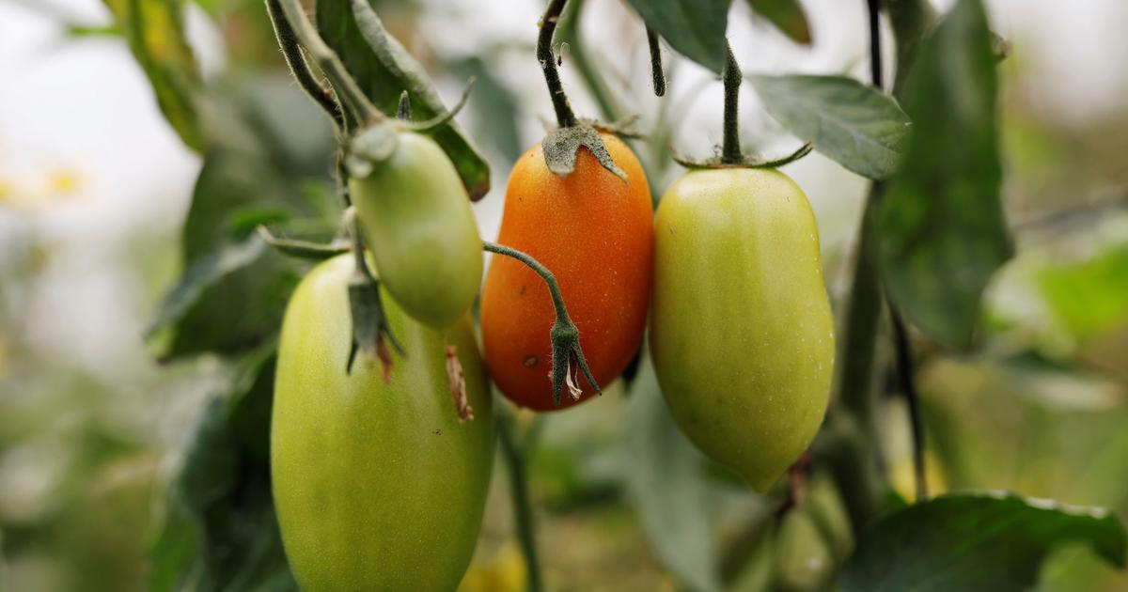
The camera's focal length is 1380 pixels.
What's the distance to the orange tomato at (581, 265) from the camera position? ~0.320 m
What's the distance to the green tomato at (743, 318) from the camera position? ~0.315 m
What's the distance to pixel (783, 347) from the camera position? ~0.316 m
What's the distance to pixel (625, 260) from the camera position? ~0.323 m
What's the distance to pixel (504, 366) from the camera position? ~0.332 m
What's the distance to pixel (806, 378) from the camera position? ~0.320 m
